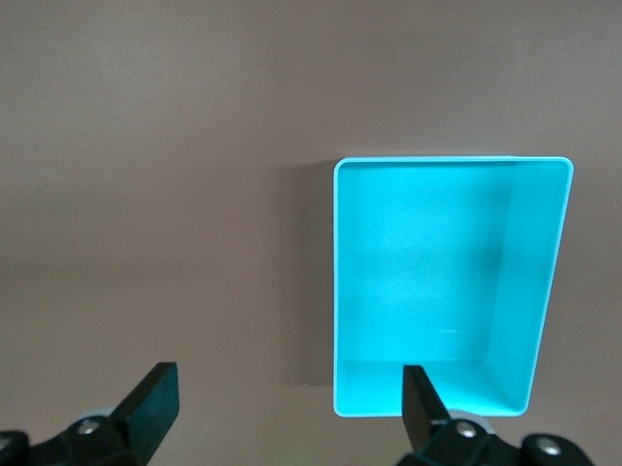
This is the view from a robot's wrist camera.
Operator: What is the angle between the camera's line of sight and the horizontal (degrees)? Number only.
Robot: 74
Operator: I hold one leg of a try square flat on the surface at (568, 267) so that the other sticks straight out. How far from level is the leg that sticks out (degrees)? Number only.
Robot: 90
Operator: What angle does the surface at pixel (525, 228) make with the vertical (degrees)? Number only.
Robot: 2
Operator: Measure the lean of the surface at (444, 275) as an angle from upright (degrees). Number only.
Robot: 89
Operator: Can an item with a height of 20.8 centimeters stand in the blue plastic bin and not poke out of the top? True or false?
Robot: false
